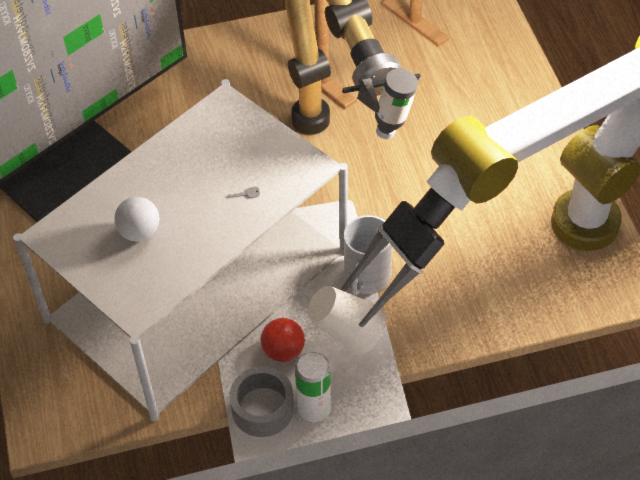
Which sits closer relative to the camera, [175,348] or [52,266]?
[52,266]

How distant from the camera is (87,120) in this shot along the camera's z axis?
2213 mm

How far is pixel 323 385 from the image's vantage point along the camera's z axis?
6.078 feet

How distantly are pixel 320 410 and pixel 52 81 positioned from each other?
719 mm

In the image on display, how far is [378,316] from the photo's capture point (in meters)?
1.889

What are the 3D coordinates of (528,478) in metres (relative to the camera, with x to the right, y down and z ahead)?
(0.261, 0.298, 1.544)

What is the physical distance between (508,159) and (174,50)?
0.761m

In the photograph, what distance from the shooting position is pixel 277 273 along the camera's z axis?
2.102 m

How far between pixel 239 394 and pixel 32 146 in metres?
0.586

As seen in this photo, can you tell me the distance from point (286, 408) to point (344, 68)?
778 mm

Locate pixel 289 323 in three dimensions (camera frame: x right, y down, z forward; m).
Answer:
(-0.049, 0.134, 1.976)

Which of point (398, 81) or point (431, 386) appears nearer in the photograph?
point (398, 81)

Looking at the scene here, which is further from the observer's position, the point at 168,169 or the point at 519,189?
the point at 519,189

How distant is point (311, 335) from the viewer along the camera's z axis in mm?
2036

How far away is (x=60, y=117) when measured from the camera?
7.067 ft

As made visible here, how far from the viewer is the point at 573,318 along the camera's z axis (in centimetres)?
204.9

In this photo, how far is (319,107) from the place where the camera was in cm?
226.7
